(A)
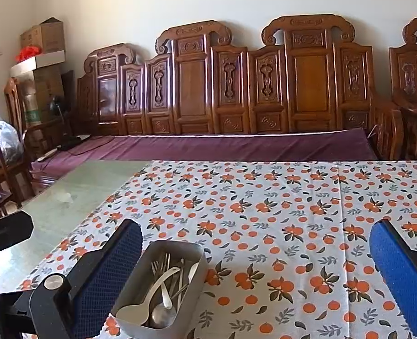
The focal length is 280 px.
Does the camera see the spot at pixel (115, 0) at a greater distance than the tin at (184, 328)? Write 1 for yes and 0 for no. 1
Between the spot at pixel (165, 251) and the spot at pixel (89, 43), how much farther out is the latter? 137.0 cm.
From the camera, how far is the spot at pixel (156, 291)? 49.5 cm.
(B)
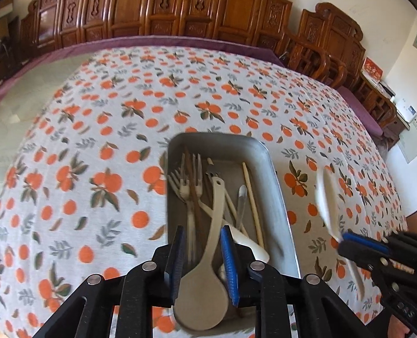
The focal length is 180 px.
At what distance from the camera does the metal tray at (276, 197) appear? 19.6 cm.
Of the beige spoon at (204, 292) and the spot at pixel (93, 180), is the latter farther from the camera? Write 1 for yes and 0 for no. 1
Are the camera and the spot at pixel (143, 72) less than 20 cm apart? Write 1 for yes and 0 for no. 0
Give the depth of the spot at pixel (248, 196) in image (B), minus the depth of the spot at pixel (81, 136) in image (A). -177.2 cm.
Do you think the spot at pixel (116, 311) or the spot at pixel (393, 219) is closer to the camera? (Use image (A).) The spot at pixel (116, 311).
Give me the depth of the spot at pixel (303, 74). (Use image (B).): 79.0 cm.
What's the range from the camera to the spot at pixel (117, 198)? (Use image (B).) 20.6 cm.
